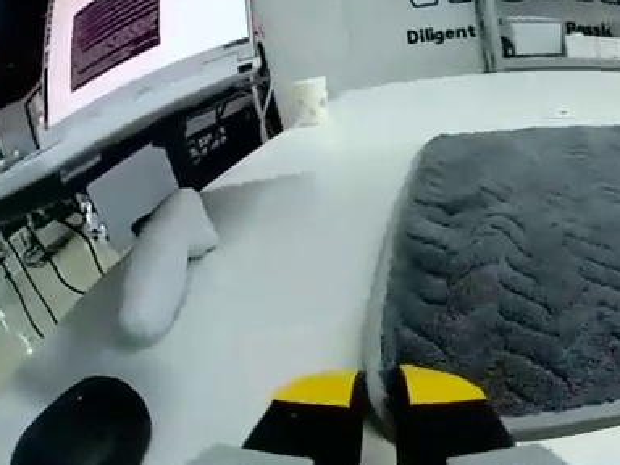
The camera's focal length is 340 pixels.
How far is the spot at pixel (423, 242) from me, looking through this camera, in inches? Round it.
I'd estimate 7 in.
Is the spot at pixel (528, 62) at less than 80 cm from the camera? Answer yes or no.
no
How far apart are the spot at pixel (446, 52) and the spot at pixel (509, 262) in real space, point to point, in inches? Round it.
My estimate is 104 in.
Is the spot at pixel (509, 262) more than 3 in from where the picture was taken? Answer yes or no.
yes
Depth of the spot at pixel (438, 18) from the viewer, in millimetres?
Maybe 2082 mm.
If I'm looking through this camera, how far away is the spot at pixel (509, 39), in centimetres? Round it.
Somewhere near 173 cm.
